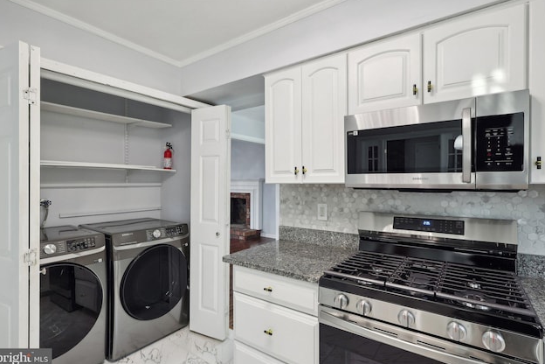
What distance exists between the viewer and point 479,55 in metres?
1.34

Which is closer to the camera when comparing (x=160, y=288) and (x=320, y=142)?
(x=320, y=142)

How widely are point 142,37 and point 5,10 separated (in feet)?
2.64

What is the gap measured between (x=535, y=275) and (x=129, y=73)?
119 inches

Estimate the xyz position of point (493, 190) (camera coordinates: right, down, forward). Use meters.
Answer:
(1.07, 0.04, 1.40)

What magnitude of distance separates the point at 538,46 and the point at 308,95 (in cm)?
110

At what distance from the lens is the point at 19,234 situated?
4.88 feet

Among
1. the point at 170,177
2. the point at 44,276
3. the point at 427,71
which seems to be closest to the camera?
the point at 427,71

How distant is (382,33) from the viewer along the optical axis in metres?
1.61

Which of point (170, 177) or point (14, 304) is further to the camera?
point (170, 177)

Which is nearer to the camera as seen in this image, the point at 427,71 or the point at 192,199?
the point at 427,71

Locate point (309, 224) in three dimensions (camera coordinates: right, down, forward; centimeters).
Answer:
(28, 32, 218)

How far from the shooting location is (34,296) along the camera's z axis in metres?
1.55

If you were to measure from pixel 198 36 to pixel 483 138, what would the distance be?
201 cm

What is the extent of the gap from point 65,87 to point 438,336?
303 centimetres

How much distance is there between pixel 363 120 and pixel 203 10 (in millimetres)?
1278

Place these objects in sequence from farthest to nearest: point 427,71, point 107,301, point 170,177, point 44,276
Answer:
1. point 170,177
2. point 107,301
3. point 44,276
4. point 427,71

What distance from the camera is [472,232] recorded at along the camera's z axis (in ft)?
5.05

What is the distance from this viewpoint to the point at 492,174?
1283 millimetres

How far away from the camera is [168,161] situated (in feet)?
9.68

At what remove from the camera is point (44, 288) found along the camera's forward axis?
5.95ft

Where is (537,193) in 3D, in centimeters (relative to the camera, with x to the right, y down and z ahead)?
(132, 6, 144)

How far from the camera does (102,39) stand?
87.9 inches
